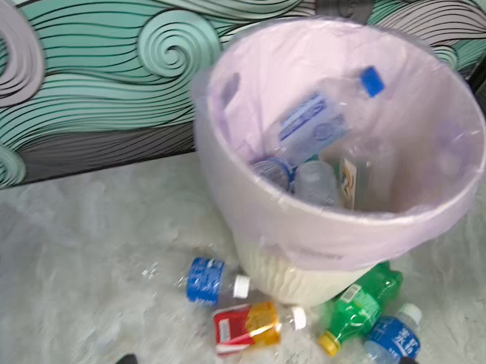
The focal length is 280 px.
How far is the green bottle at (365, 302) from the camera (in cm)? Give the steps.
Physical size ≈ 15.6 cm
Edge pixels: (322, 346), (397, 271)
Apparent size = √((397 − 322)² + (346 − 271)²) = 106 px
Depth = focal length × physical size / apparent size = 280 × 15.6 / 106 = 41.2 cm
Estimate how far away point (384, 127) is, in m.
0.39
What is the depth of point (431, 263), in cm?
51.9
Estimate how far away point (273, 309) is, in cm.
40.2
